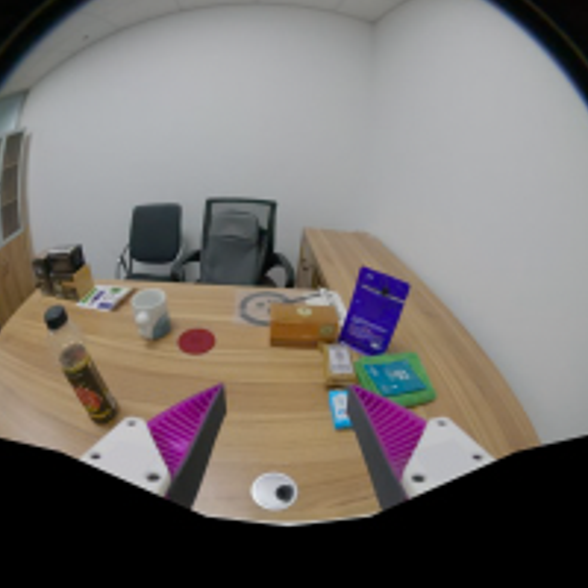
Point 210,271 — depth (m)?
Maybe 1.324 metres.

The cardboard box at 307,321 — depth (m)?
Maybe 0.559 metres.

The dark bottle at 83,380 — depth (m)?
Maybe 0.271 metres.

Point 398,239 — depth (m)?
Maybe 1.291 metres.

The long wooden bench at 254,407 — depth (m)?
Maybe 0.434 metres.

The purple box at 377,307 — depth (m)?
Maybe 0.562 metres.

